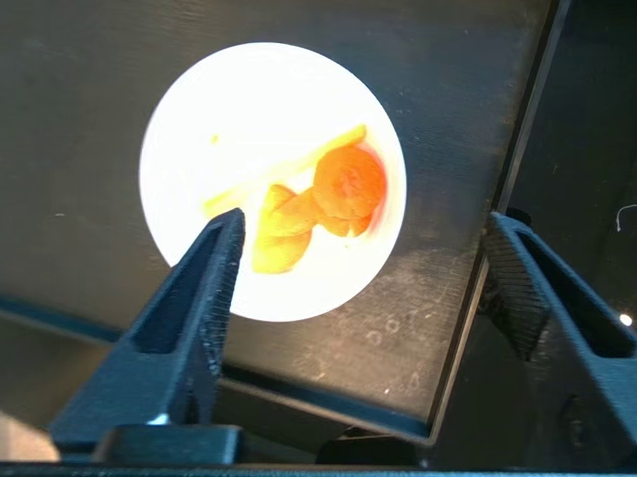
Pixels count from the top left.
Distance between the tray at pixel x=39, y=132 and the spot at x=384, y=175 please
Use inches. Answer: 8.5 inches
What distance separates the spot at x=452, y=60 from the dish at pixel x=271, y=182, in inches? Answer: 4.2 inches
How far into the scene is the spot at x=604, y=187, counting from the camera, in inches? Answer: 7.9 inches
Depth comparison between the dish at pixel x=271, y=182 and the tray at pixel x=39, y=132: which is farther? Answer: The tray
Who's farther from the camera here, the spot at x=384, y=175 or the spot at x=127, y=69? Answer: The spot at x=127, y=69
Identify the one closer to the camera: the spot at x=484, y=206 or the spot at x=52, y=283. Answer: The spot at x=484, y=206
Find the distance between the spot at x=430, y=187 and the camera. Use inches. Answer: 8.4 inches
